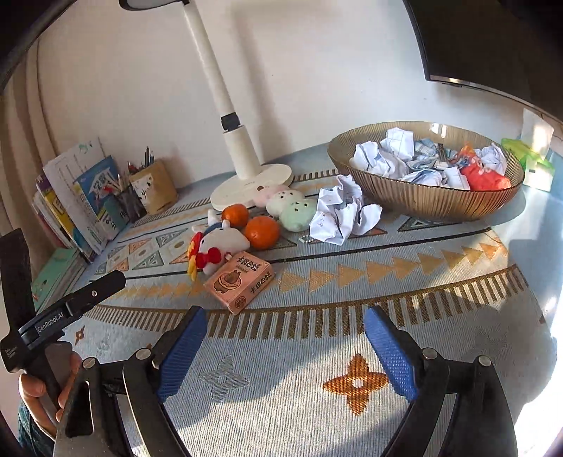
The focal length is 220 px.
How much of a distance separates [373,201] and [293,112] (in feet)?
0.966

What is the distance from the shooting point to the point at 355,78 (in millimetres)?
306

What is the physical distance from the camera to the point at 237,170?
1.298 ft

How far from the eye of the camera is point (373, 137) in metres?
0.305

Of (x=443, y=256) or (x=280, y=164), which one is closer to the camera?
(x=443, y=256)

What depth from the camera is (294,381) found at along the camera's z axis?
0.428 feet

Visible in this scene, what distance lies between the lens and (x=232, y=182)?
1.342 feet

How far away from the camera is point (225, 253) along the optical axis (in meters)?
0.218

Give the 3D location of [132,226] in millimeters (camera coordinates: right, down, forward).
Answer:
(-409, -63, 481)

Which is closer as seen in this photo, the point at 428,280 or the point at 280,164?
the point at 428,280

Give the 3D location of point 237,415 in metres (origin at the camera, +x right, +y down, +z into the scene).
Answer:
(-0.033, 0.117, 0.118)

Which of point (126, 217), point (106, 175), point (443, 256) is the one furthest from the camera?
point (126, 217)

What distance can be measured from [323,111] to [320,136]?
5.7 centimetres

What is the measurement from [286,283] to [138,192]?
44.5 centimetres

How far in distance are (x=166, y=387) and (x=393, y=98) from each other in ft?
1.678

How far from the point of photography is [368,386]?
0.113 m

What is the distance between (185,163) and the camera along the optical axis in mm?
468

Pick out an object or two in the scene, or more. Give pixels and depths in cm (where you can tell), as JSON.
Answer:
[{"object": "ribbed golden bowl", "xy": [422, 197], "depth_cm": 14.5}, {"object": "pink card box", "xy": [239, 281], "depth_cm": 19.1}, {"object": "red bow", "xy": [214, 256], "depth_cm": 21.3}, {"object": "green tissue pack", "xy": [528, 165]}]
